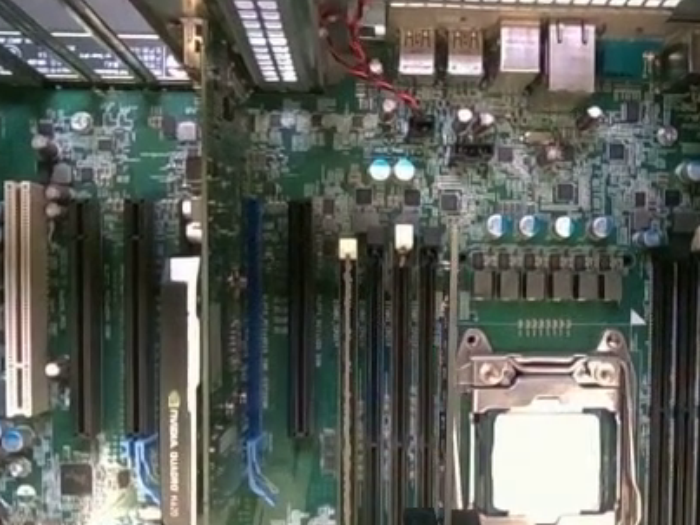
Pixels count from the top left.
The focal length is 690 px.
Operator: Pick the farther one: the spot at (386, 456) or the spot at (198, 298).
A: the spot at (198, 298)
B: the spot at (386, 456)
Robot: B
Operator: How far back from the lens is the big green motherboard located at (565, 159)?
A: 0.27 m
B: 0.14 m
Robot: A
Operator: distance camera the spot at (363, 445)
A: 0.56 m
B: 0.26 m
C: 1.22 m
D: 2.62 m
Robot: B
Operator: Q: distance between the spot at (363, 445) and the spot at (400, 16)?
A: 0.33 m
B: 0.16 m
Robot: B
